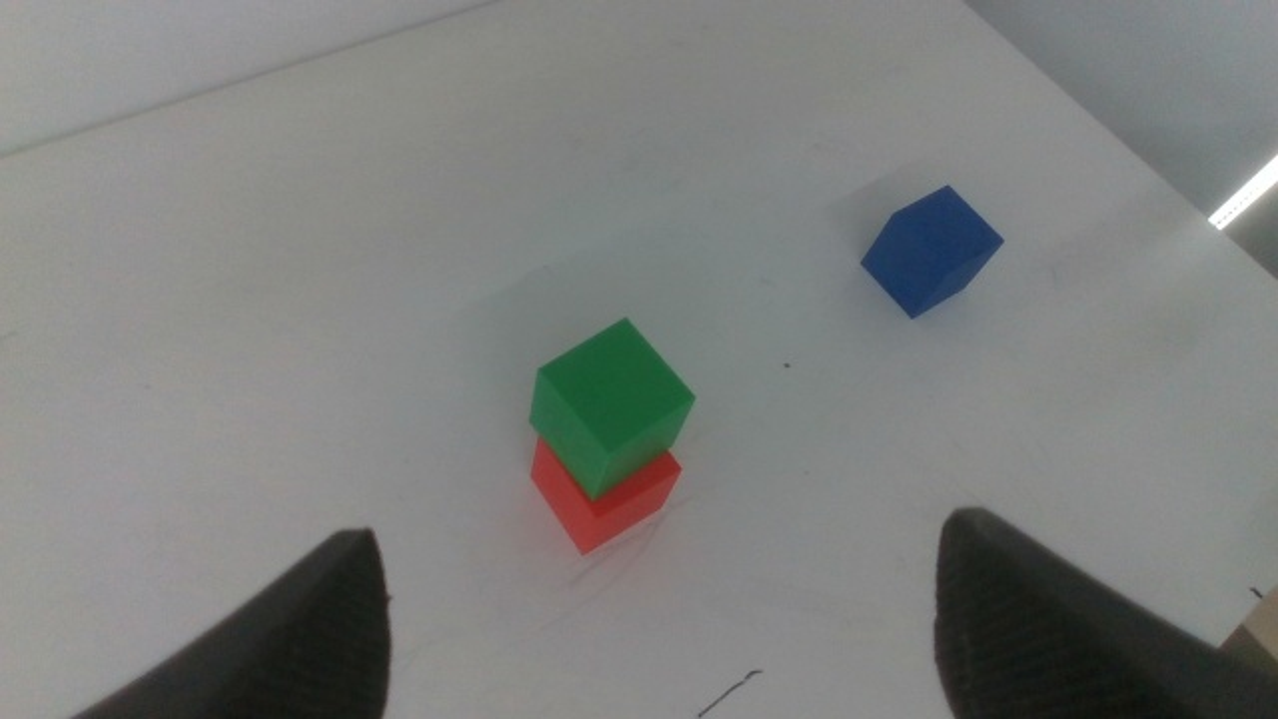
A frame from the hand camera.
Input: Identify the direction, left or right, in which the blue cube at (939, 242) must move to be horizontally centred in the picture.
(A) right (B) left
Output: B
Input: If someone slid the green cube at (614, 398) over to the blue cube at (939, 242), would it travel up or down in the frame?
(A) up (B) down
Output: A
Input: Horizontally in the photo, is the path from the green cube at (614, 398) to the blue cube at (939, 242) to the right or to the left?
(A) right (B) left
Output: A
